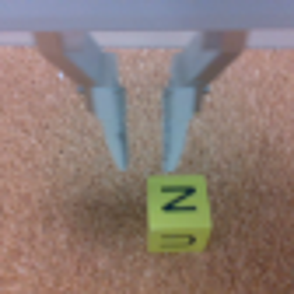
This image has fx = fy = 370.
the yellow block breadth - 1.3in
